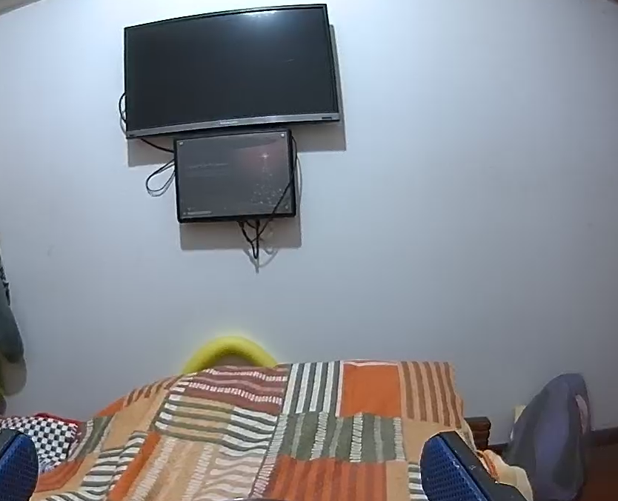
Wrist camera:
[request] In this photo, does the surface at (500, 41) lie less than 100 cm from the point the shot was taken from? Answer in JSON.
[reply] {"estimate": false}
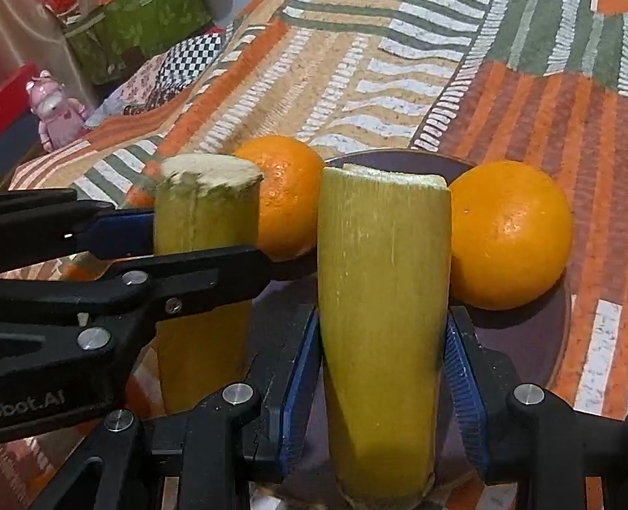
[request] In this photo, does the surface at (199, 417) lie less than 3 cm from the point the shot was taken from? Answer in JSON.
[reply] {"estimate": false}
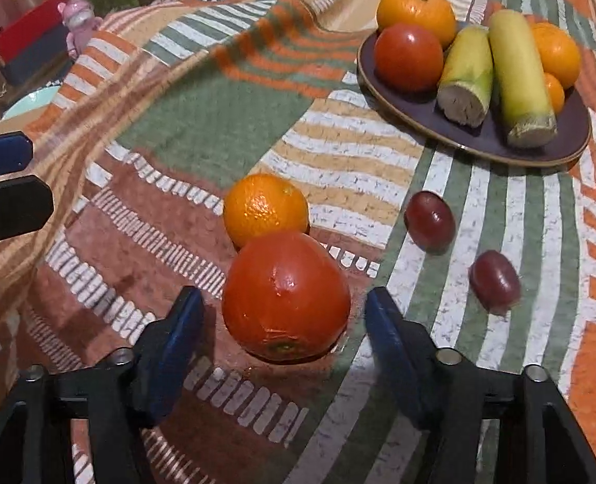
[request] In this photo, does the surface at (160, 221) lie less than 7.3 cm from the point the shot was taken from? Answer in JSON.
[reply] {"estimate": false}
